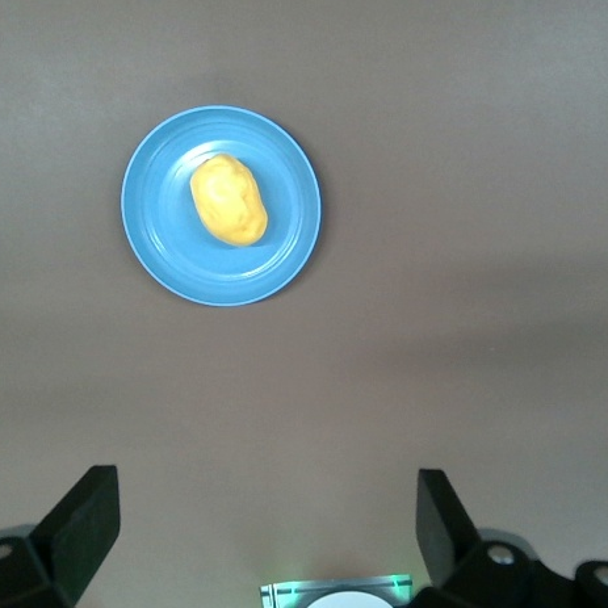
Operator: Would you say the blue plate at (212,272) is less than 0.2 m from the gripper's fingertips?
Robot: no
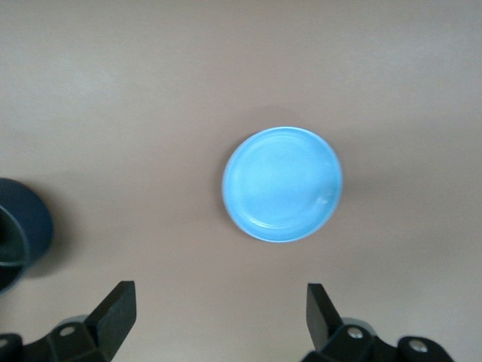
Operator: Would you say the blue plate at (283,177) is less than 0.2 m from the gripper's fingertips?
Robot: no
